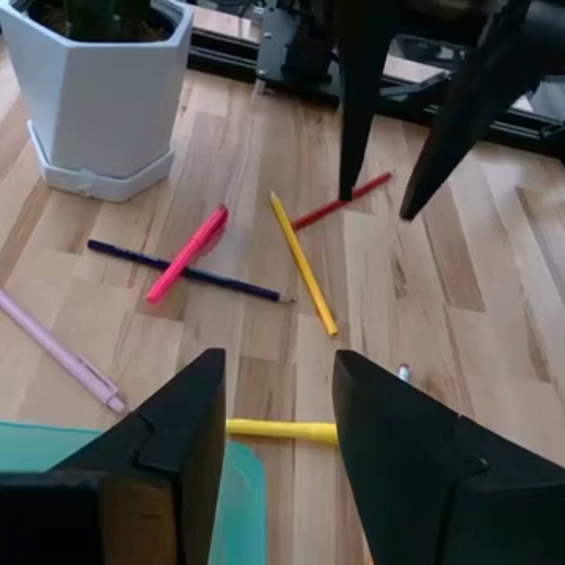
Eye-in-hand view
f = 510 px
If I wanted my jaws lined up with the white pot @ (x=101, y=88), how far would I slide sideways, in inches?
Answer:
Left: 4.5 inches
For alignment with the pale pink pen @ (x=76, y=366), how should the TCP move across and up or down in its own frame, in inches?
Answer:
Left: 4.8 inches and down: 4.3 inches
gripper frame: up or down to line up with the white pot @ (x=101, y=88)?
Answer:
Up
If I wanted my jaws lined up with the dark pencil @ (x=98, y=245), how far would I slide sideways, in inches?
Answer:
Left: 5.0 inches
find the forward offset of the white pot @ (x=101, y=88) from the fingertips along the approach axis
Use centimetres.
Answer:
Roughly 29.9 centimetres
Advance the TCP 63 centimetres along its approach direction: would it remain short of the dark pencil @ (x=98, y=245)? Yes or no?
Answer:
No
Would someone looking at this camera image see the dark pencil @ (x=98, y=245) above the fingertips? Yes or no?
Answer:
Yes
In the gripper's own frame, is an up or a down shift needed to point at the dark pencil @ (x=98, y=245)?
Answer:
Down
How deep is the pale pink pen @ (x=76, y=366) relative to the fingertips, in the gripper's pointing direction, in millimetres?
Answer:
Roughly 203 millimetres
